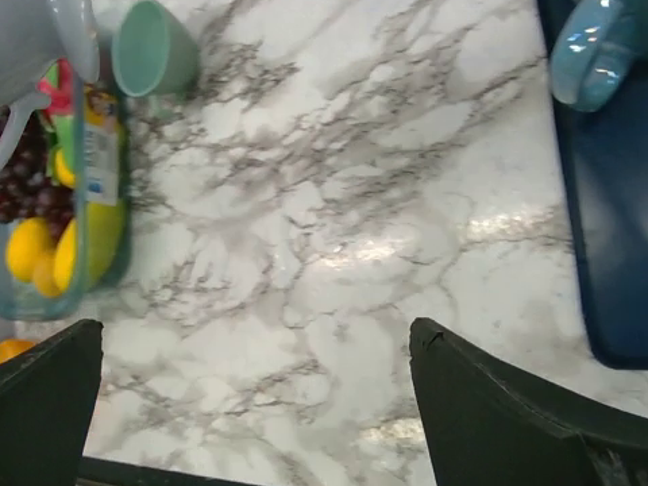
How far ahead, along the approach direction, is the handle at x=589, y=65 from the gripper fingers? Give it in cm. 16.1 centimetres.
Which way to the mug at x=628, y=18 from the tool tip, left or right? From what I can see, right.
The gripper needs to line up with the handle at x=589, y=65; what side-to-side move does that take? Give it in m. Estimate: 0.163 metres right.
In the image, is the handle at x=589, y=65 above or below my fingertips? The handle at x=589, y=65 appears above the fingertips in the image.
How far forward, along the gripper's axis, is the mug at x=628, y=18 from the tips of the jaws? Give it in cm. Approx. 17.5 centimetres.
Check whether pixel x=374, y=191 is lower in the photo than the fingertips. No.
